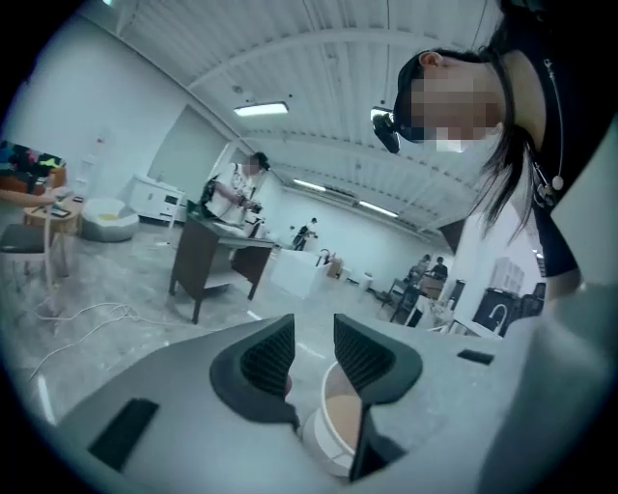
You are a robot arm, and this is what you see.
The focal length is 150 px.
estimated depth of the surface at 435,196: 244.0 cm.
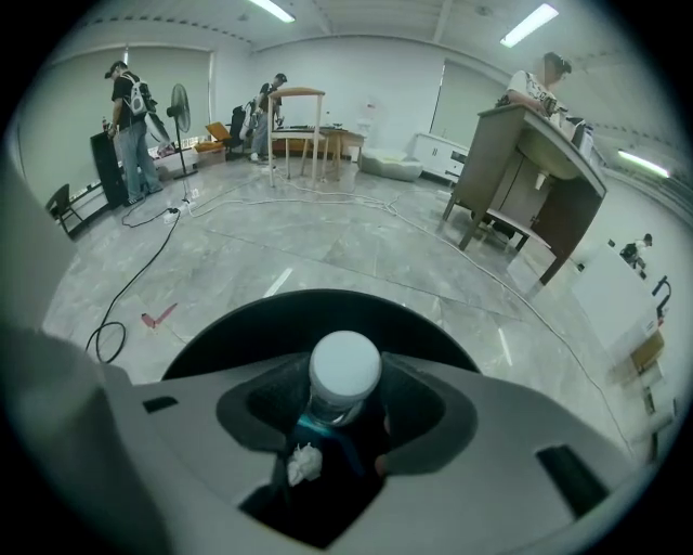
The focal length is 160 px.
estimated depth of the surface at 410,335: 12.4 cm.
